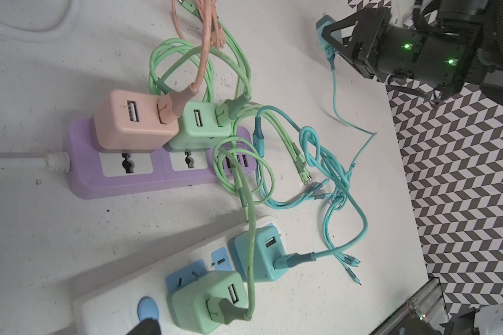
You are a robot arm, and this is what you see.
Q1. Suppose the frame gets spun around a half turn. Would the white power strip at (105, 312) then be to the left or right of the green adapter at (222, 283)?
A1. Right.

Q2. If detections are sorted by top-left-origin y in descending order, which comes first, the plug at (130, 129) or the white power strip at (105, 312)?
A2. The white power strip.

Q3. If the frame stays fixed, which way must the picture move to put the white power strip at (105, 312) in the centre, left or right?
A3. Right.

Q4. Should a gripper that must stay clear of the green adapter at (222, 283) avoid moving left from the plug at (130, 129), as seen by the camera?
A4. No.

